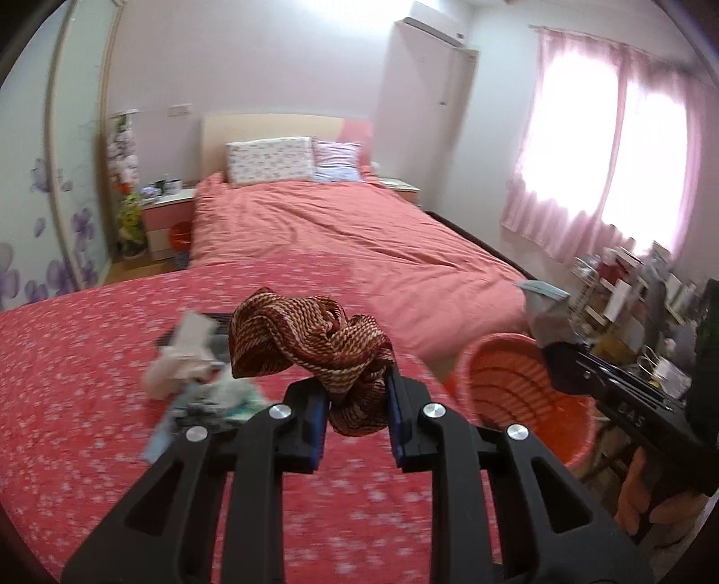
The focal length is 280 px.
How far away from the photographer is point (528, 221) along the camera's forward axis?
85.07 inches

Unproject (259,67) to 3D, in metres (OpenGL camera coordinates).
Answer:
(-0.769, 1.754, -1.494)

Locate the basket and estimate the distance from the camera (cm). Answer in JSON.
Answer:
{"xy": [517, 382], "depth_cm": 46.5}

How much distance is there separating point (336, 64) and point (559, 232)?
239.5 centimetres

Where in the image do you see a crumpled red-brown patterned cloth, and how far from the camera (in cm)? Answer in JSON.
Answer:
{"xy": [305, 345], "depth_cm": 9.2}

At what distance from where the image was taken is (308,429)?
70 millimetres

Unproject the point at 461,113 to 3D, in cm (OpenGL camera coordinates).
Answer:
(118.1, 206.1, -250.8)

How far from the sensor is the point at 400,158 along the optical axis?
2.632 meters

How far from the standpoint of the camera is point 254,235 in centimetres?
114.3

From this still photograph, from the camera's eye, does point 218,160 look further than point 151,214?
Yes

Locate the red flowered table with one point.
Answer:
(90, 404)

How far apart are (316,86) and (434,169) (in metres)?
1.692

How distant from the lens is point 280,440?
2.59 inches

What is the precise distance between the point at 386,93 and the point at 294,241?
200.2 cm

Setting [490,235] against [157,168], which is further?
[490,235]

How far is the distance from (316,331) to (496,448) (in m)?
0.072

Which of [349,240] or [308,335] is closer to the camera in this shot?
[308,335]

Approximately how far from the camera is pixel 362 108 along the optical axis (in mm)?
2114

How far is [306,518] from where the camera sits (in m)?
0.177

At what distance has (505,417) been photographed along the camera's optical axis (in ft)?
1.632
